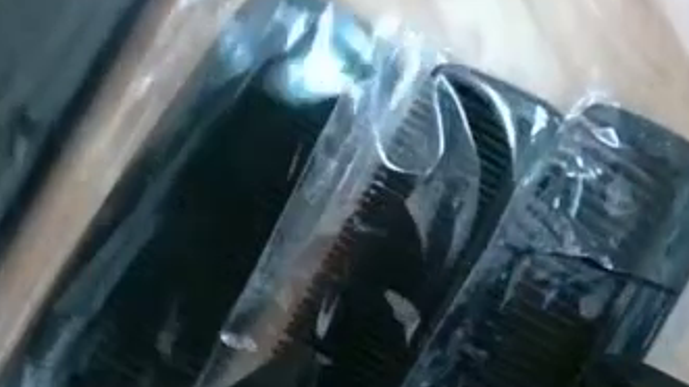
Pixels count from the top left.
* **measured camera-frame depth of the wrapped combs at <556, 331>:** 100 mm
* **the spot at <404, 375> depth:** 101 mm
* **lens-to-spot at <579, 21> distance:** 103 mm
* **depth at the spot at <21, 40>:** 106 mm
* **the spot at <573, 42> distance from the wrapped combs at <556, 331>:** 44 mm
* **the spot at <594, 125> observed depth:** 101 mm
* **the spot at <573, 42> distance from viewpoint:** 103 mm
